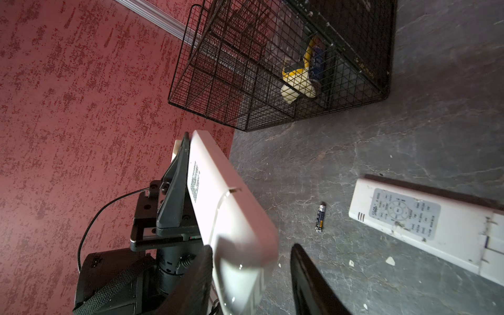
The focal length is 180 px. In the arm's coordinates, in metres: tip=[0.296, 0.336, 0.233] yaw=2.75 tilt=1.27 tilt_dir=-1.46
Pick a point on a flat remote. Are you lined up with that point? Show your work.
Flat remote: pixel (409, 219)
Spot straight below the gripper: (246, 254)
Offset right in the image ≈ 0.015 m
Offset up in the image ≈ 0.033 m
Image right, in the arm's axes = (cos(yaw), sin(yaw)) = (cos(2.75), sin(2.75)) = (-0.924, 0.382)
Image up, in the arm's axes = (-sin(yaw), cos(yaw)) = (-0.382, -0.924)
Move = offset right · image right + offset up · image up = 0.015 · (-0.924, 0.382) + 0.033 · (-0.382, -0.924) = (-0.026, -0.025) m
Goal = tip + move = (0.296, 0.336) + (-0.026, -0.025) = (0.270, 0.311) m
Length of the move = √((-0.026)² + (-0.025)²) = 0.036 m
Lined up (within 0.02 m)? 0.036 ≥ 0.02, so no
